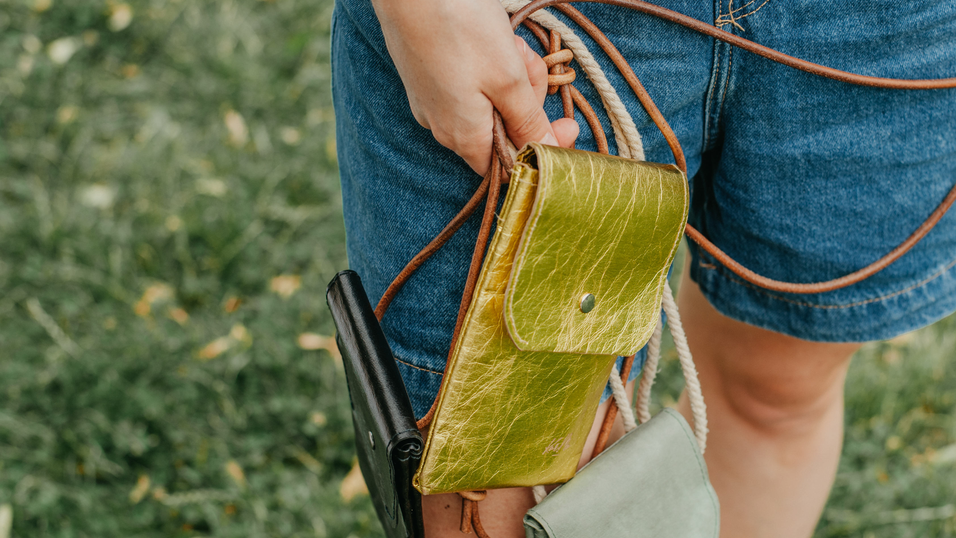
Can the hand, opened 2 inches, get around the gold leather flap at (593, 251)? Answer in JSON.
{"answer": false}

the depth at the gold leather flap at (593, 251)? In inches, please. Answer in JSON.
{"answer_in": 23.7}

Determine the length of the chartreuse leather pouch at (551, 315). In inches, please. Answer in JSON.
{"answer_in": 6.9}

